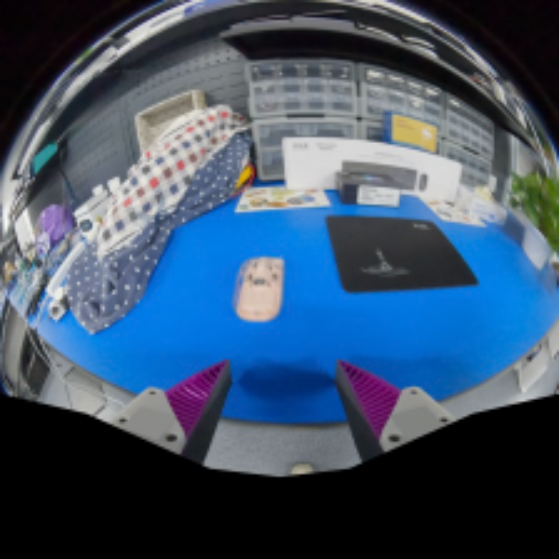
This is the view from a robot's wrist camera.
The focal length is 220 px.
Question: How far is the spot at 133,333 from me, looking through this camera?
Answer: Around 0.243 m.

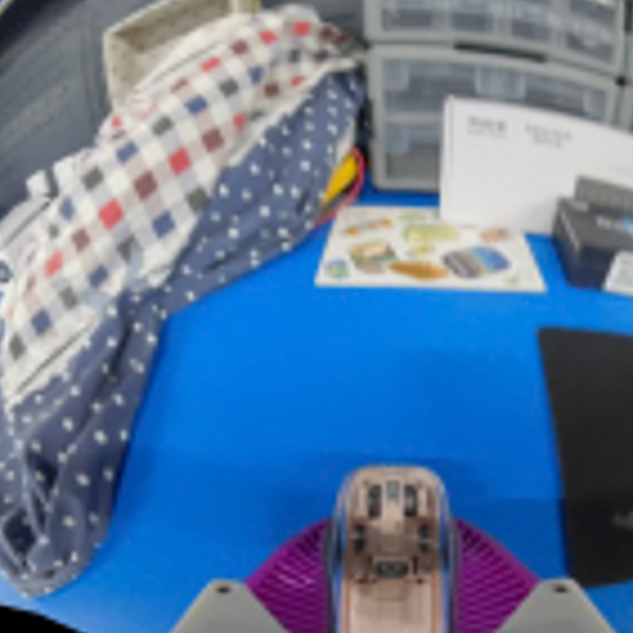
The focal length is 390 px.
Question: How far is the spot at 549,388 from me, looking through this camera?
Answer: Around 0.239 m.

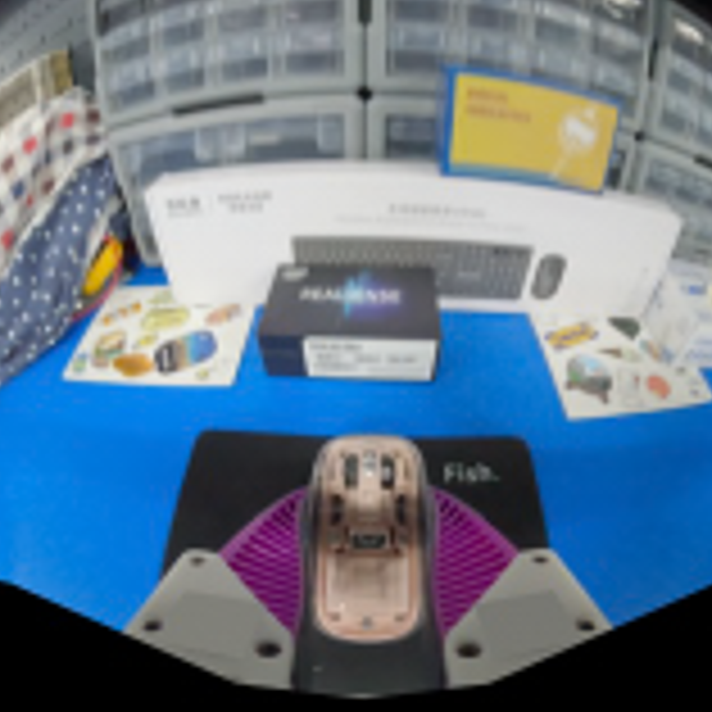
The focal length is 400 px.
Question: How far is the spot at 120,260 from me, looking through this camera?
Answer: Around 0.431 m.

